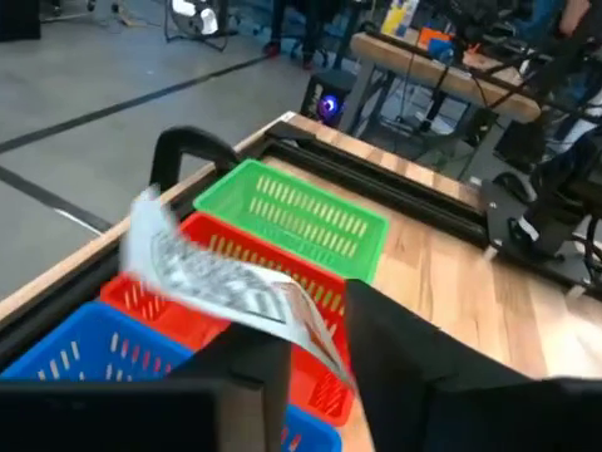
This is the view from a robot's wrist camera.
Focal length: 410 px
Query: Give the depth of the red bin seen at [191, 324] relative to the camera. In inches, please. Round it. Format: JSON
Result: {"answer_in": 12}
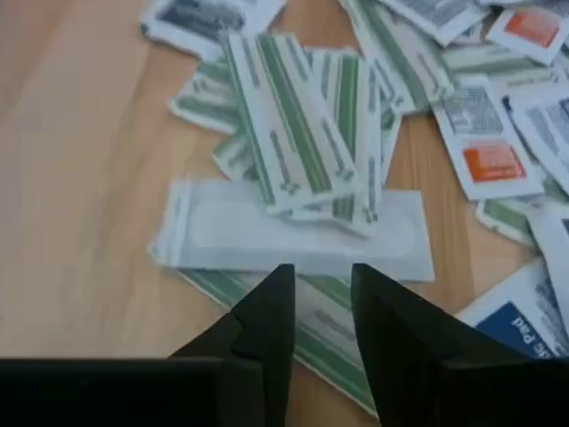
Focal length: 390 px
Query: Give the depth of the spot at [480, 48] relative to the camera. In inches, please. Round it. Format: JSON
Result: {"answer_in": 7}
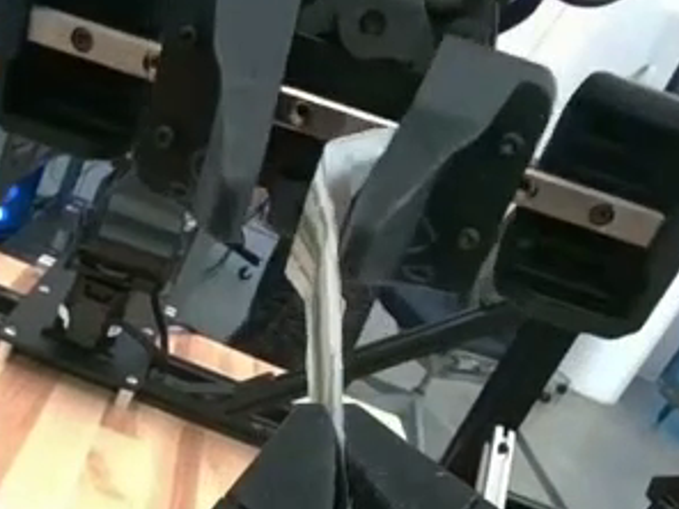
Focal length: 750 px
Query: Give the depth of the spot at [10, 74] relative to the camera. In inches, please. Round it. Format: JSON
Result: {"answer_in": 8}
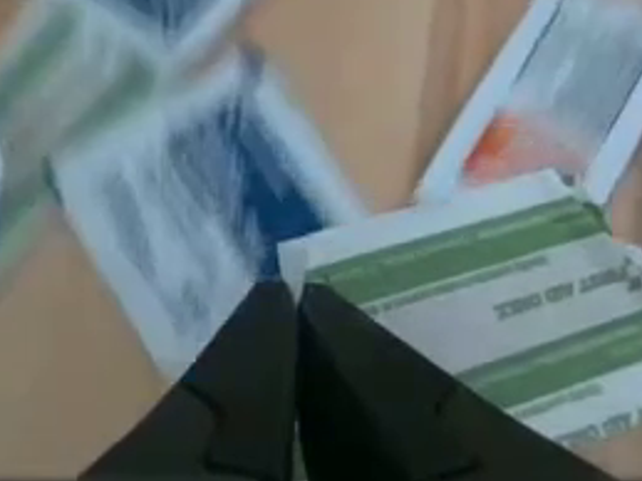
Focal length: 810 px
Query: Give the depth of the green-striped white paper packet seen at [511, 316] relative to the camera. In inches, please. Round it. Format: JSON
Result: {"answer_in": 5}
